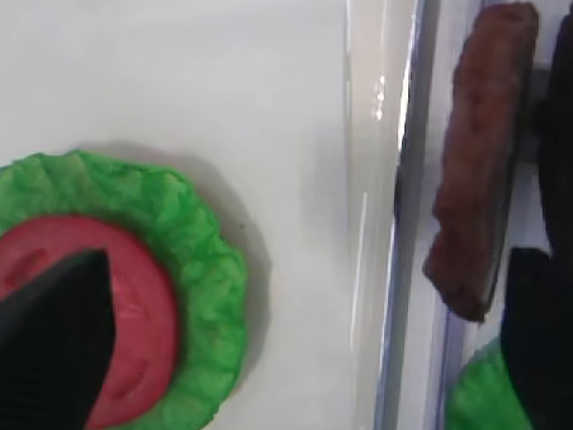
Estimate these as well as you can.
Given 5 in, is the spot at pixel (121,349) nearer the camera than that? Reply YES or NO.
NO
Let me know the depth of the spot at pixel (212,36). (in inches)
9.2
depth of the spot at pixel (184,260)
(in inches)
9.2
Camera-to-spot at pixel (359,71) range? (in inches)
8.9
